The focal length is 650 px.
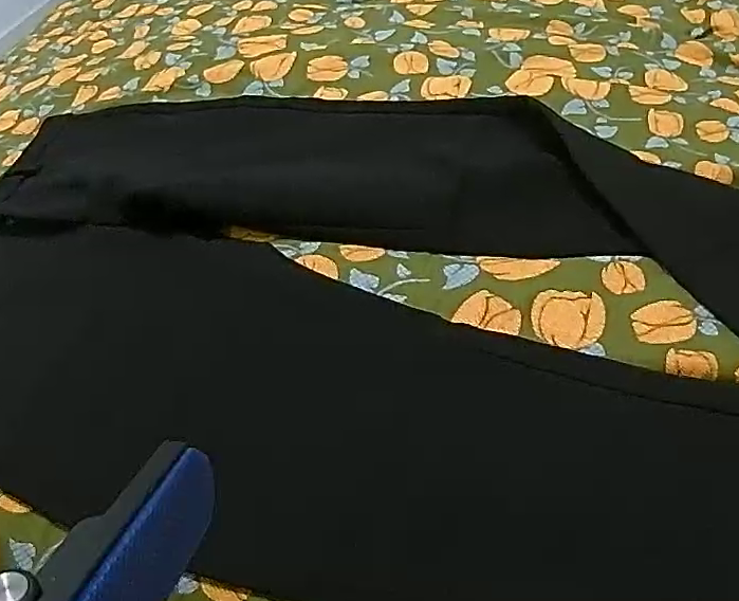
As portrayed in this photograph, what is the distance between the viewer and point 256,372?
14.78 inches

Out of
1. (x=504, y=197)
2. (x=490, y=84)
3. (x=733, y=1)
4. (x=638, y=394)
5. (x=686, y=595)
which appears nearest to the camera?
(x=686, y=595)

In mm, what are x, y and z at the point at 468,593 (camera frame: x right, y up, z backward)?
(42, -138, -281)

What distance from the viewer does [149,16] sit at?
823mm

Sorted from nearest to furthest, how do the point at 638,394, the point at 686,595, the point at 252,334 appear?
the point at 686,595 → the point at 638,394 → the point at 252,334

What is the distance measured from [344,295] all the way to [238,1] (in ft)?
1.914

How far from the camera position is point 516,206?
45.5 cm

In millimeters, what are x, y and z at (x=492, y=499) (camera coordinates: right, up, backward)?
(58, -100, -309)

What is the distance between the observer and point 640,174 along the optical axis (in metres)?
0.440

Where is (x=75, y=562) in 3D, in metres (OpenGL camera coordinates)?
(-0.045, -0.038, -0.083)

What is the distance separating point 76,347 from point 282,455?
0.561 ft

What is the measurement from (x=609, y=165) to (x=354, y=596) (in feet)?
1.121

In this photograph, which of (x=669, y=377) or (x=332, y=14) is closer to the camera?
(x=669, y=377)

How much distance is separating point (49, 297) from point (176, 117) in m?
0.238

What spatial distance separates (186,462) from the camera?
0.373 feet

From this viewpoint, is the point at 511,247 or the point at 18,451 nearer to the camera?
the point at 18,451

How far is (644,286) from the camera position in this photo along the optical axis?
1.293 ft

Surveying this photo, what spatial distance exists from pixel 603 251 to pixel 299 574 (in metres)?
0.283

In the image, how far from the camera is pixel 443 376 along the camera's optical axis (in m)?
0.359

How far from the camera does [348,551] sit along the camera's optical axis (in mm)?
302

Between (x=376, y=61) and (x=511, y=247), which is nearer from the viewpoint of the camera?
(x=511, y=247)

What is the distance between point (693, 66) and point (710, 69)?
0.022m

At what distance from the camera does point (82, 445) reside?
35.8 cm
